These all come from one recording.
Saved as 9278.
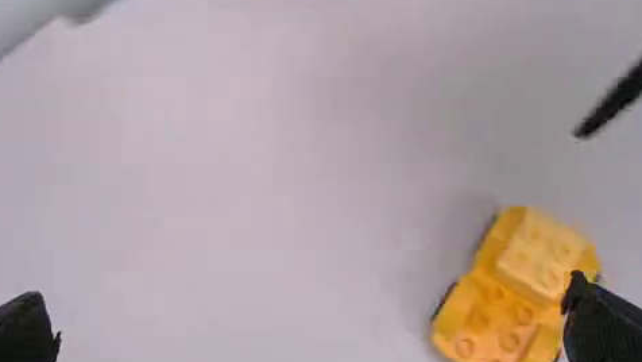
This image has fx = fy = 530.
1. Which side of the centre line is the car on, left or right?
right
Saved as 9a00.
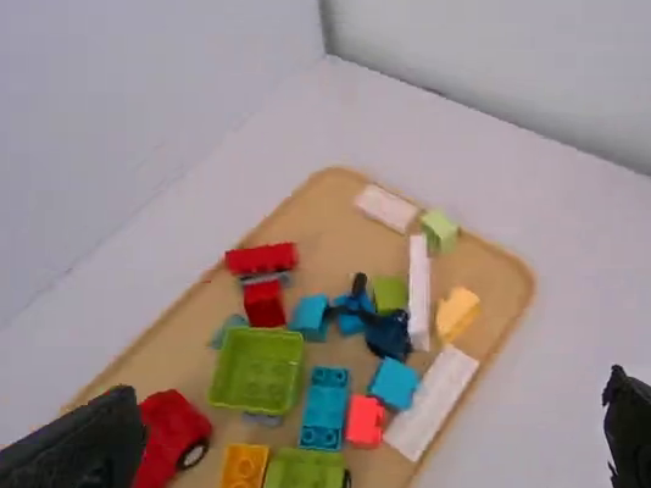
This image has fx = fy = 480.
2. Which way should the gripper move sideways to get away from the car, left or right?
right
